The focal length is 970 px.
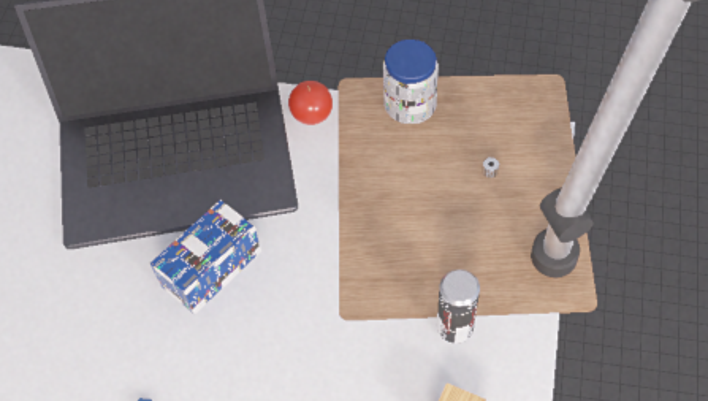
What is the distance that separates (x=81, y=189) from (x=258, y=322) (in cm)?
34.8

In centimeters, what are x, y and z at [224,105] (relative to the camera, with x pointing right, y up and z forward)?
(-20.4, 15.1, 157.9)

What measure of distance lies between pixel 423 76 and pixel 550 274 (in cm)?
35.2

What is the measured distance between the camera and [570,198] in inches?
49.36

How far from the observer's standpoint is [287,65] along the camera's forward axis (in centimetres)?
261.3

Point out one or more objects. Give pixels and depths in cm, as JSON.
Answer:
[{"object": "can", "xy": [456, 306], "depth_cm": 125.4}, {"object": "box", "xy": [206, 257], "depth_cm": 136.7}]

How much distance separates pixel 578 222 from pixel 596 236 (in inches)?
42.03

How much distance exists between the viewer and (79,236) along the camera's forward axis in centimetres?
146.6

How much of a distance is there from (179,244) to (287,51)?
134.1 cm

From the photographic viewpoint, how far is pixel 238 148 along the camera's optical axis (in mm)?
1535

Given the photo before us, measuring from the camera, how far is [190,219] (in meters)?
1.473

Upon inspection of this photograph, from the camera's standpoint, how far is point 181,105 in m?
1.582

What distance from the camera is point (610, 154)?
1.171 m

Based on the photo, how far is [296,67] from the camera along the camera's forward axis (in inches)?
102.71

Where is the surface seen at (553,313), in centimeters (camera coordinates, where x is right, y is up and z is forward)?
(28.7, -16.2, 137.9)
